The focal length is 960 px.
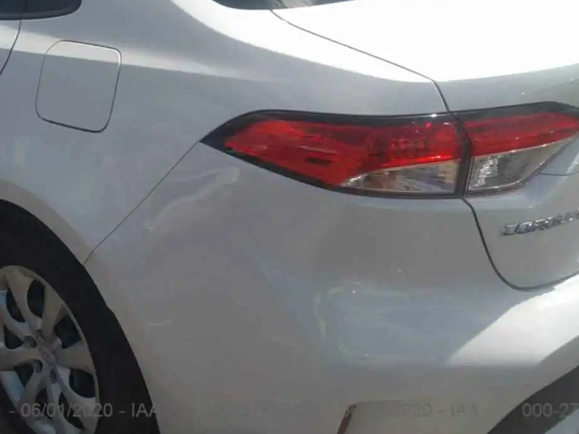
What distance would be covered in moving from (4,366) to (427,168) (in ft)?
4.73

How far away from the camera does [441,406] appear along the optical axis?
192 cm

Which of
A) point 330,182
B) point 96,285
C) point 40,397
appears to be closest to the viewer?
point 330,182

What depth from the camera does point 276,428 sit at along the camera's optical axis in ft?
6.69

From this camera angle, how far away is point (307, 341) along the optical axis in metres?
1.91

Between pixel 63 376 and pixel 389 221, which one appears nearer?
pixel 389 221

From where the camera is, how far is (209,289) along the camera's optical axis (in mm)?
1994

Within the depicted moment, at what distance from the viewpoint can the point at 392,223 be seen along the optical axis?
1.86 m

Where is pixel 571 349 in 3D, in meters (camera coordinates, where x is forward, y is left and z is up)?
(2.00, -0.56, -0.26)

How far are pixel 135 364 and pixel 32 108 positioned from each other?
0.66 m

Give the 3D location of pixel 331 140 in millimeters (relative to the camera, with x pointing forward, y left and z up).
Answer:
(1851, -78, 147)

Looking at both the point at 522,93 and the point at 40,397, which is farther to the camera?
the point at 40,397

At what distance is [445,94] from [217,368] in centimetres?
74

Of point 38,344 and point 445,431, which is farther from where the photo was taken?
point 38,344

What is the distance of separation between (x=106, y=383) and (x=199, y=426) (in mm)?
282

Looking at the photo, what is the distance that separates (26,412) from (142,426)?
0.51 meters

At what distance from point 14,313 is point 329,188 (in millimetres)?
1143

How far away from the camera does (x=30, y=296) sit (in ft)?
8.16

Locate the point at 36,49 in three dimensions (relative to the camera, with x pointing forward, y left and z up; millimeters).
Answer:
(2303, 625, 414)

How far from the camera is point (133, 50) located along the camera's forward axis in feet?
6.94

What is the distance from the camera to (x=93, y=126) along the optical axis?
7.02 feet

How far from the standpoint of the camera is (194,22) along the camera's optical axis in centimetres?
205

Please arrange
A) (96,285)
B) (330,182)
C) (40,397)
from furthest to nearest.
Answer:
(40,397)
(96,285)
(330,182)
